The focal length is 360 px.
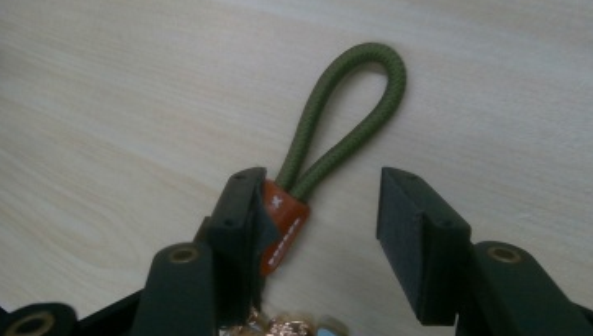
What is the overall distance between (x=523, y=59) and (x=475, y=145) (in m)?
0.033

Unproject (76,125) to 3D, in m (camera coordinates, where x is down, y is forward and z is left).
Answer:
(-0.022, 0.183, 0.116)

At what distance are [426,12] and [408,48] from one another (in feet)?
0.049

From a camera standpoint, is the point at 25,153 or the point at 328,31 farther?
the point at 25,153

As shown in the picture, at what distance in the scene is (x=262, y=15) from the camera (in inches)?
6.10

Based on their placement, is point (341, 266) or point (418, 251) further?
point (341, 266)

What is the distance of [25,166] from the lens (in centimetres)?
19.3

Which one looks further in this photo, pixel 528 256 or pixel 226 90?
pixel 226 90

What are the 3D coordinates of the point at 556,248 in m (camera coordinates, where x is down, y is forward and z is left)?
(0.027, 0.120, -0.087)

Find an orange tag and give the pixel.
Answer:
(282, 223)

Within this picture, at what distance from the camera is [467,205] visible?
0.129 metres

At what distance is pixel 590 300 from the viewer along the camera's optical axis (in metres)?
0.117

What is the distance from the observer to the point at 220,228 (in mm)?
71

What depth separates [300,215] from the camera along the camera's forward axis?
137 mm

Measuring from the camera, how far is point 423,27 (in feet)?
0.444

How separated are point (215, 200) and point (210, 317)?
0.355 feet

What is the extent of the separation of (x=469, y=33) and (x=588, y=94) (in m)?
0.043

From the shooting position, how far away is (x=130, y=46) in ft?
0.575
